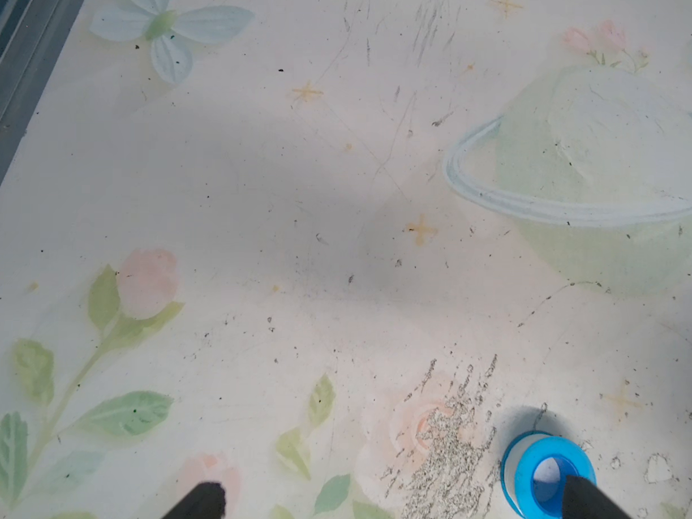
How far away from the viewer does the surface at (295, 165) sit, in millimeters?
295 mm

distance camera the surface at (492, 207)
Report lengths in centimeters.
28.6 cm

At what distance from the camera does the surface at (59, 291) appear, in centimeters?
27.5 cm

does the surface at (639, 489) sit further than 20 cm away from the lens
Yep

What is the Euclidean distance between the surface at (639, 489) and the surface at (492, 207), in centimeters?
21.2 cm

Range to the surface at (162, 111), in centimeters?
30.7 cm

